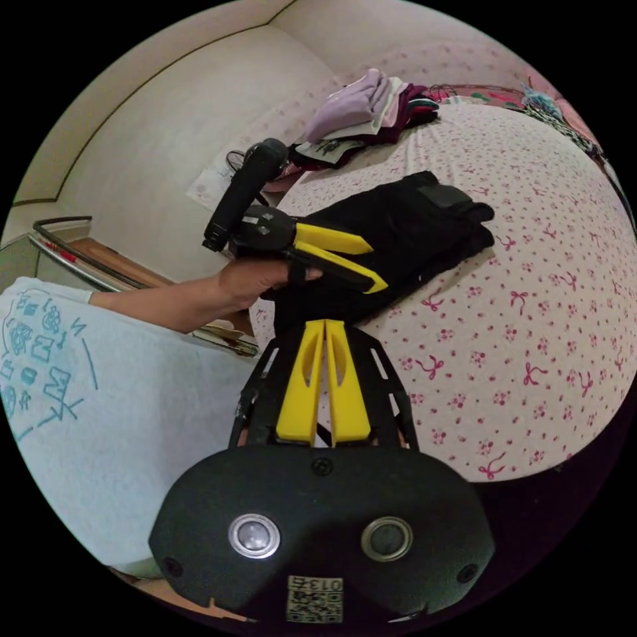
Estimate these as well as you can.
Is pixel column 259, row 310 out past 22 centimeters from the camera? yes
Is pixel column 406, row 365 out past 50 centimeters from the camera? no
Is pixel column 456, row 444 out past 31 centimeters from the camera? no
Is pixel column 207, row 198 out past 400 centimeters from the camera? no
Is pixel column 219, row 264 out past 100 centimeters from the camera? yes
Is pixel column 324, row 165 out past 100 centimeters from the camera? no
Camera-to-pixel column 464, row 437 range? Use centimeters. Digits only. 15.8
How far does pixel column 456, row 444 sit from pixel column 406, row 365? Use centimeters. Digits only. 12.5
